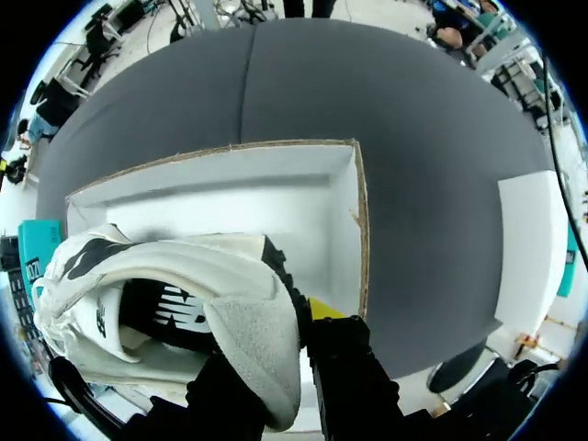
Pixel (395,242) is at a depth of two hundred nineteen millimetres.
Pixel (289,74) is at a depth of two hundred seventeen millimetres.
Pixel (146,224) is at a depth of one hundred ninety-five millimetres.
Pixel (180,194) is at a depth of one hundred eighty-nine millimetres.
